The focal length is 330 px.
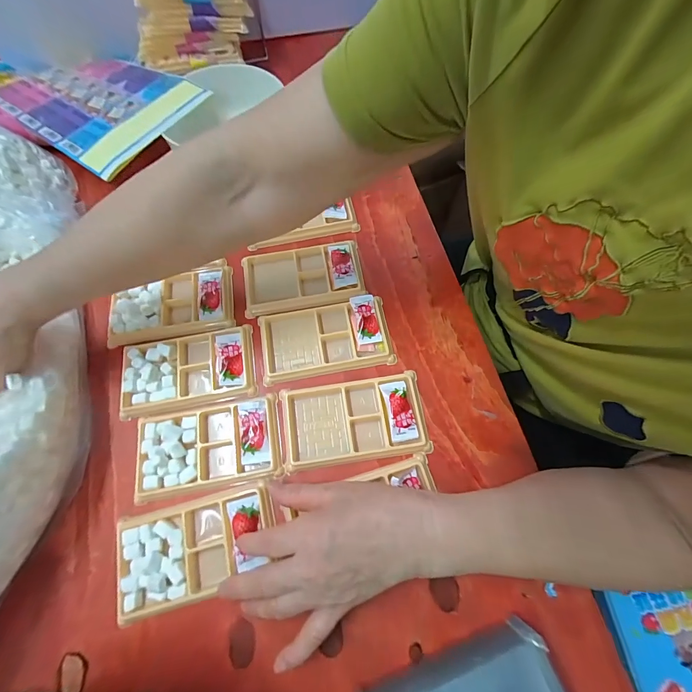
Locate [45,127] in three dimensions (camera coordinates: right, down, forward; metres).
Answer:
(-0.362, -0.263, 0.388)

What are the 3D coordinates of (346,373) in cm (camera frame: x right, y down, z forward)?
(0.1, 2.8, 34.5)

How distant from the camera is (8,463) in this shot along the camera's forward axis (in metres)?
0.252

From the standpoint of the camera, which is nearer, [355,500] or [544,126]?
[544,126]

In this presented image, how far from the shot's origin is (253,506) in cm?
29.2

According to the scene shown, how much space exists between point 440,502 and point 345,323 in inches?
7.60

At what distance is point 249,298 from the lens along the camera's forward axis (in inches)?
14.74

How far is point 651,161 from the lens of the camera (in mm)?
147

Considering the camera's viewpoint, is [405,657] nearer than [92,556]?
Yes

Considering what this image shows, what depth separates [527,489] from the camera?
26.2 centimetres

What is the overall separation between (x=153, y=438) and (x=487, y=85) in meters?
0.369

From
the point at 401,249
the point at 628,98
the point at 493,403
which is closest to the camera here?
the point at 628,98

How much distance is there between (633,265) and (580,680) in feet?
1.014

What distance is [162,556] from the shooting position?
28.2 centimetres

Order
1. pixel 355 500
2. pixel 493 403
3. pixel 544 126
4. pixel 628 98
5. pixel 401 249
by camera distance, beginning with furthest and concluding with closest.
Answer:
pixel 401 249
pixel 493 403
pixel 355 500
pixel 544 126
pixel 628 98

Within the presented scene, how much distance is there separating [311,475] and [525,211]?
0.891ft

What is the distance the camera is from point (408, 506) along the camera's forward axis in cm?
24.5

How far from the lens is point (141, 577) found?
0.902 ft

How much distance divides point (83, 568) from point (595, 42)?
0.490 meters

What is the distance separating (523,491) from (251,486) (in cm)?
23.1

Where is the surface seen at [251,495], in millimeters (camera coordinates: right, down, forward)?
(-85, 134, 296)

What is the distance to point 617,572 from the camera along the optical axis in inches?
9.46

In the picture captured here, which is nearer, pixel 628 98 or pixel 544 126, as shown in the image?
pixel 628 98
